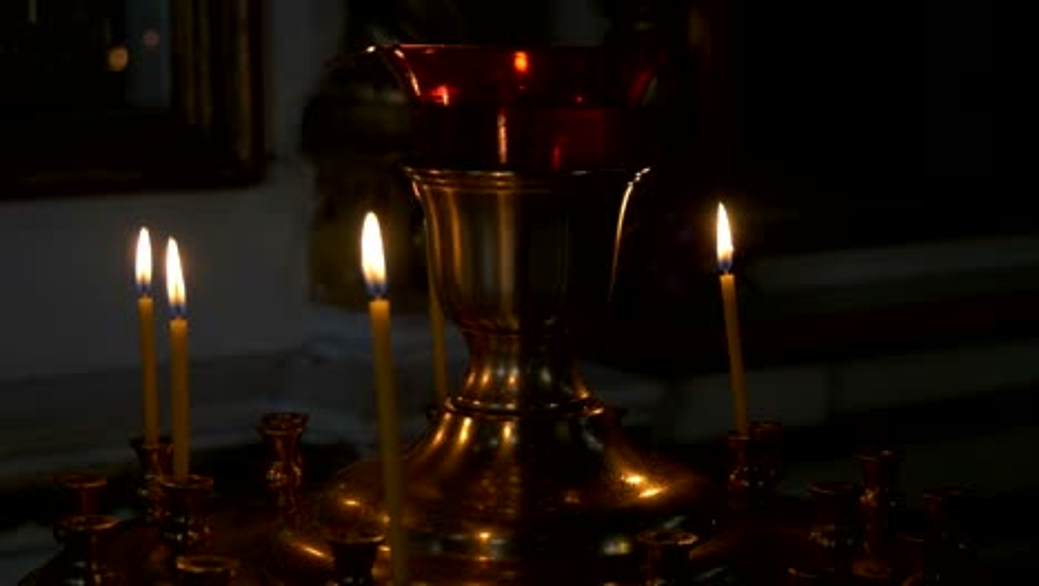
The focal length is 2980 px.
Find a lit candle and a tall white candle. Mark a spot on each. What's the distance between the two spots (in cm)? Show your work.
Lit candle: pixel (178, 362), depth ≈ 121.5 cm
Tall white candle: pixel (731, 320), depth ≈ 130.5 cm
Offset in the image plane ≈ 23.2 cm
Depth offset = 130.5 − 121.5 = 9.0 cm
Total distance = √(offset in the image plane² + depth offset²) = √(23.2² + 9.0²) = 24.9 cm
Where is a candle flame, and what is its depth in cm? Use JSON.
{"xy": [374, 256], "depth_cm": 110.2}
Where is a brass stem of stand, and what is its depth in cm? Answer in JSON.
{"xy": [283, 456], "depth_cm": 129.0}
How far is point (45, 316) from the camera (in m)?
1.643
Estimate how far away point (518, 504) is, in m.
1.160
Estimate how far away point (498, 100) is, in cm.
114.6
